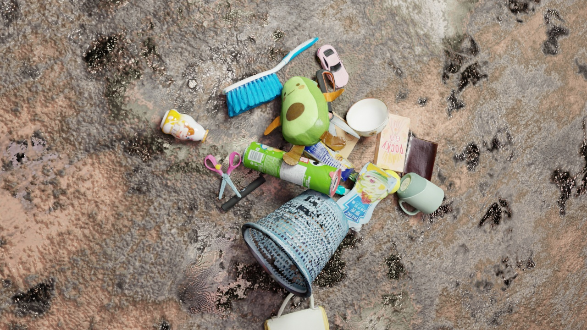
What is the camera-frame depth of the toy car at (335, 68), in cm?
114.0
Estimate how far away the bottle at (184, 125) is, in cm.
101.2
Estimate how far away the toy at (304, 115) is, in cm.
101.5
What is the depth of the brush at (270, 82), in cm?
108.9
